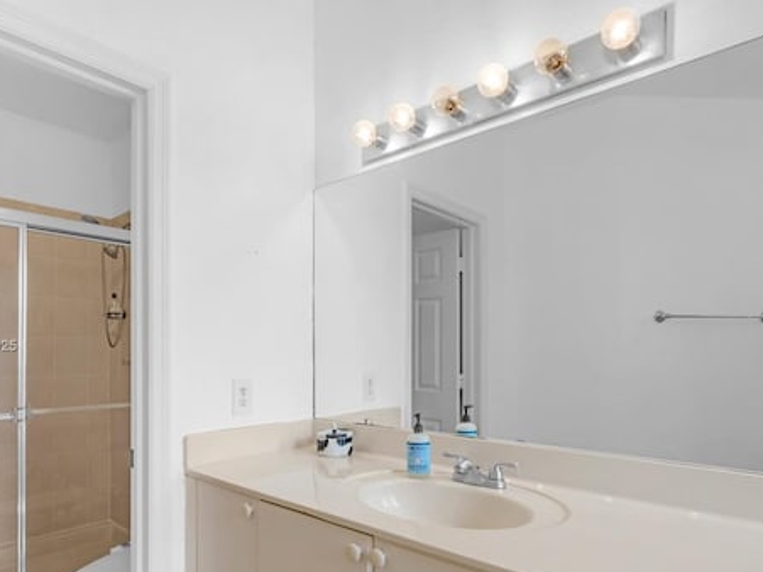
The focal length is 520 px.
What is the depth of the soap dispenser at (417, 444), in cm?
150.1
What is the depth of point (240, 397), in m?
1.718
